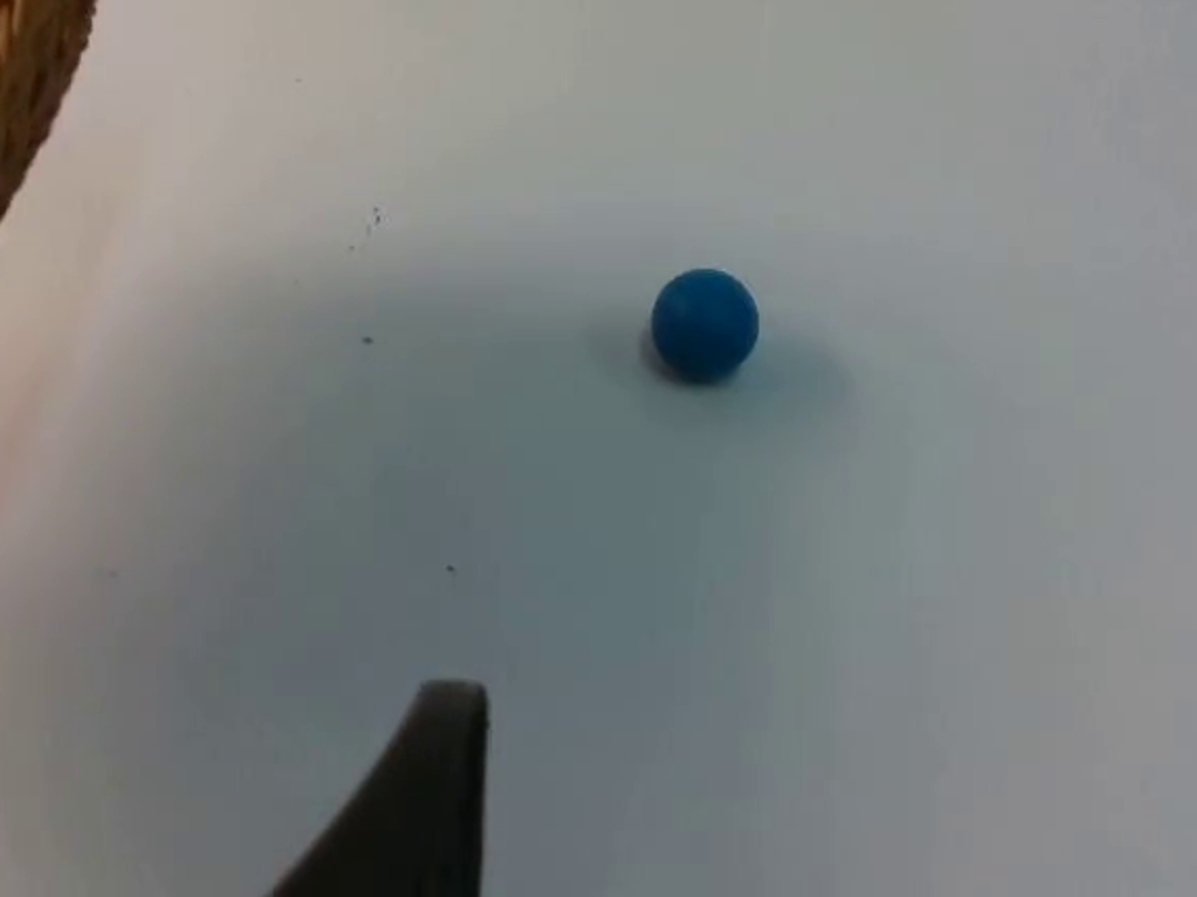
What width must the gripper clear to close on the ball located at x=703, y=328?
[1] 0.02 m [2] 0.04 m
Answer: 2
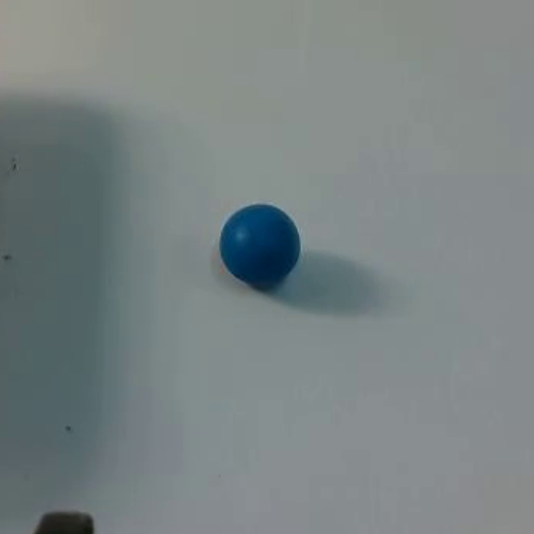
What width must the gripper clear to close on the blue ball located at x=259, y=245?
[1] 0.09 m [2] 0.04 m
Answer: 2
